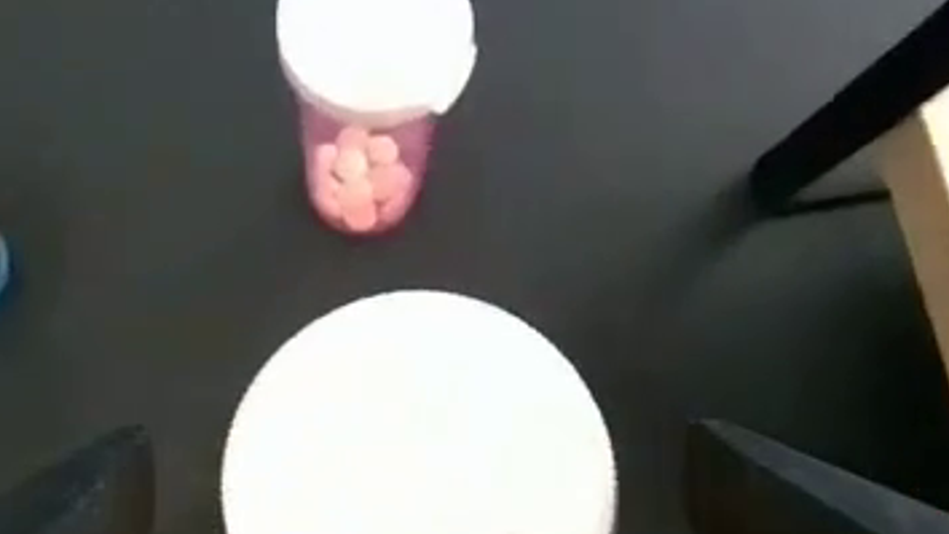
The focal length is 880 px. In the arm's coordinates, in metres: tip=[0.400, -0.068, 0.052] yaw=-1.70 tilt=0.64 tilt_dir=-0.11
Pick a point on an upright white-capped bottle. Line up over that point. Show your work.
Upright white-capped bottle: pixel (416, 489)
Where the gripper would land: (441, 474)
Error right in the image ≈ -0.004 m
Error up in the image ≈ -0.002 m
Image right, in the arm's axes = (cos(yaw), sin(yaw)) = (cos(-1.70), sin(-1.70)) = (-0.129, -0.992)
Image up, in the arm's axes = (-sin(yaw), cos(yaw)) = (0.992, -0.129)
Move = error right × image right + error up × image up = -0.004 × (-0.129, -0.992) + (-0.002) × (0.992, -0.129) = (-0.001, 0.004) m
Goal = tip + move = (0.400, -0.068) + (-0.001, 0.004) = (0.399, -0.064) m
Length of the move = √((-0.001)² + 0.004²) = 0.004 m
Lined up to begin with (within 0.02 m)? 0.004 < 0.02, so yes
